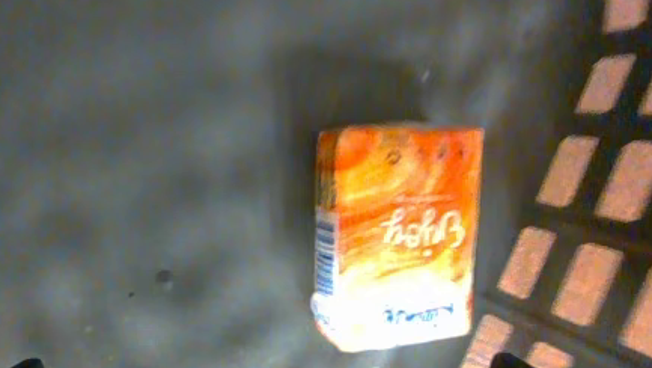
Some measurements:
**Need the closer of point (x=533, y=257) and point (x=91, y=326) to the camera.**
point (x=91, y=326)

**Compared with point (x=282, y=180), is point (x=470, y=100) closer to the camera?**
no

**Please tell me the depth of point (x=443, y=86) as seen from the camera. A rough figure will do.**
8 inches

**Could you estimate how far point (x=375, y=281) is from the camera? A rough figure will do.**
7 inches

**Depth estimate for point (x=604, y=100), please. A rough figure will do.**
7 inches

